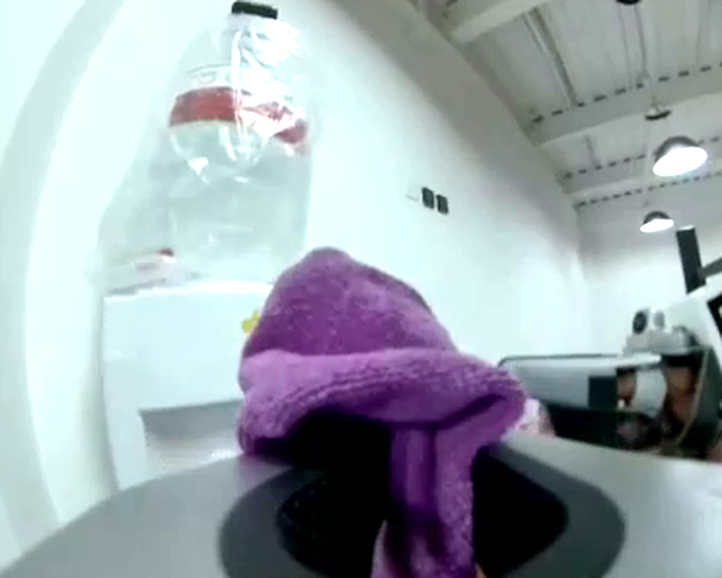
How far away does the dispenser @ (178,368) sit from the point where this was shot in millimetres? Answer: Approximately 225 millimetres.
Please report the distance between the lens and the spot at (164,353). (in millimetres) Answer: Approximately 219 millimetres.
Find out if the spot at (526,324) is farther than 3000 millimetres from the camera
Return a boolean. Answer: False
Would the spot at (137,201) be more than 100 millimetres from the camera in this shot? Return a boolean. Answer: True
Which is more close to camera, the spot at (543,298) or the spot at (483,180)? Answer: The spot at (483,180).
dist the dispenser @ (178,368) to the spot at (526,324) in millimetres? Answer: Approximately 2050 millimetres.
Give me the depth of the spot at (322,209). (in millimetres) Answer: Approximately 879 millimetres.
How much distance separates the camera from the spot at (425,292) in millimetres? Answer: Approximately 1145 millimetres.
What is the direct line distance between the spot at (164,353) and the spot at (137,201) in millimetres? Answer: Approximately 182 millimetres.
